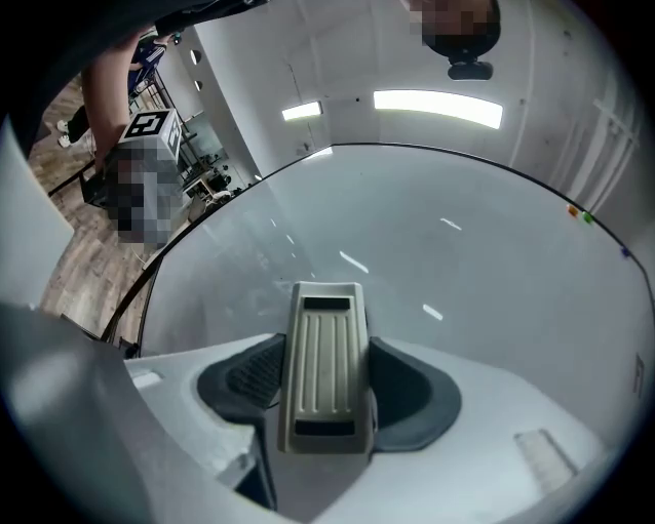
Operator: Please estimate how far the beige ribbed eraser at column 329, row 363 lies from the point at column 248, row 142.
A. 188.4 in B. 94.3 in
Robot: A
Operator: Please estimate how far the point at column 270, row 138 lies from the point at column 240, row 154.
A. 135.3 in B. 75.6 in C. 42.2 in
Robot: C
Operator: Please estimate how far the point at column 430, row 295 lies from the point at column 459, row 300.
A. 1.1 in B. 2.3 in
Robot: A
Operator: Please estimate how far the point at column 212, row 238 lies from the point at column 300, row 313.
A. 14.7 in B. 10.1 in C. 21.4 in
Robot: A
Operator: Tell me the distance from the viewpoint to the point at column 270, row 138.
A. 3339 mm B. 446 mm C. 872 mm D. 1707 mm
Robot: A
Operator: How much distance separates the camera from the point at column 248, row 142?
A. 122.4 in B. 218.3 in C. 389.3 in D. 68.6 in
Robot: A
